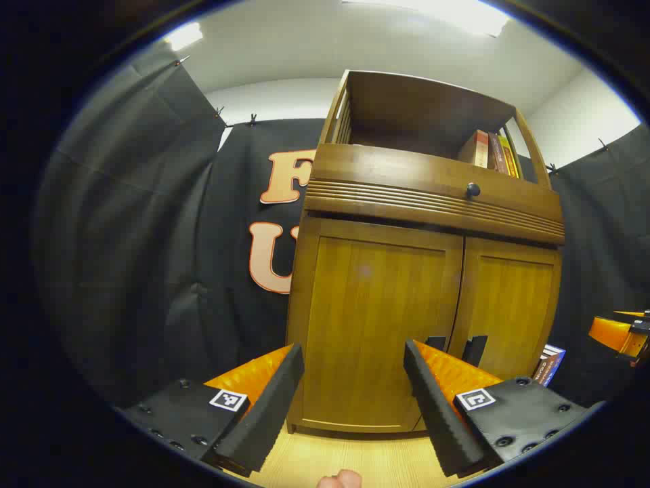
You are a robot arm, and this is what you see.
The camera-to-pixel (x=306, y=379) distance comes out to 13 in.
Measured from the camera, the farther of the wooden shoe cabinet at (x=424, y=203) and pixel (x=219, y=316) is pixel (x=219, y=316).
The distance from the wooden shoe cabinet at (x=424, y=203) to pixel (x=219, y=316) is 40 in.
